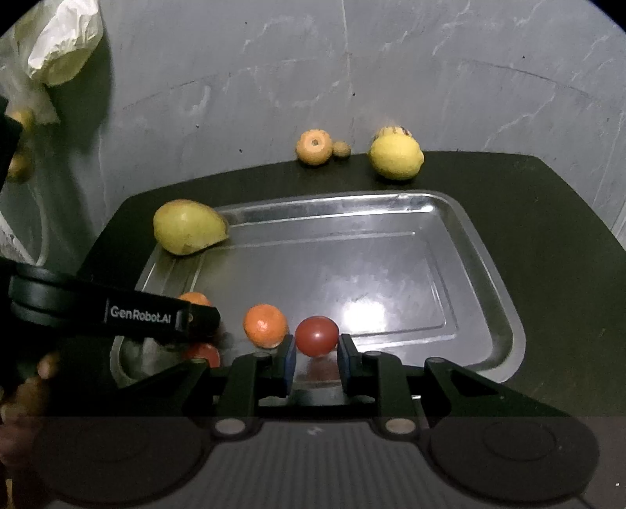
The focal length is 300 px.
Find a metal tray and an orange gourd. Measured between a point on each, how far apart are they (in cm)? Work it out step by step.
Metal tray: pixel (485, 270), depth ~ 19.2 cm
Orange gourd: pixel (313, 147), depth ~ 32.4 cm
Gap in the image plane ~ 19.8 cm
Depth gap = 32.4 - 19.2 = 13.2 cm
Total distance = sqrt(gap in the image plane**2 + depth gap**2) = sqrt(19.8**2 + 13.2**2) = 23.8 cm
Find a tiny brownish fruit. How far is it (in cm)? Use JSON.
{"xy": [340, 149], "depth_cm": 33.7}
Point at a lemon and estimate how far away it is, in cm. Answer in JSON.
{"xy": [395, 157], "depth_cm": 27.4}
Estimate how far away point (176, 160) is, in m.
0.353
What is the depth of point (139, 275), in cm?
25.4
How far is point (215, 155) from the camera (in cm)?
35.5
